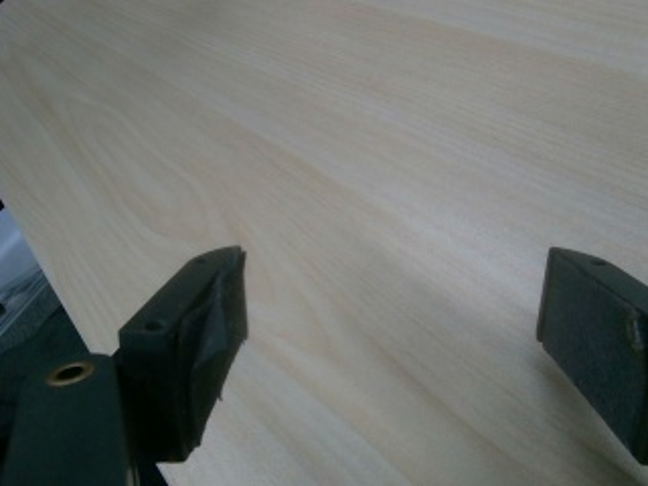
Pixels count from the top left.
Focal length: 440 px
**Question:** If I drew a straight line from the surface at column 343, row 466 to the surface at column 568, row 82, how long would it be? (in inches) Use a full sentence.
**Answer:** The Euclidean distance from the surface at column 343, row 466 to the surface at column 568, row 82 measures 6 inches.

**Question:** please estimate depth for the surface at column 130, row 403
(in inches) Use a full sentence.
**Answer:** The range from the camera to the surface at column 130, row 403 is 3 inches.

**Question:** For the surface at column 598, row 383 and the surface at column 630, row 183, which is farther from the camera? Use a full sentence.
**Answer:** Checking the surface at column 598, row 383 against the surface at column 630, row 183, the farther from the camera turns out to be the surface at column 630, row 183.

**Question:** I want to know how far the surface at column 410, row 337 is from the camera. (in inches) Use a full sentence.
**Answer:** Along the camera's viewing axis, the surface at column 410, row 337 is 5 inches out.

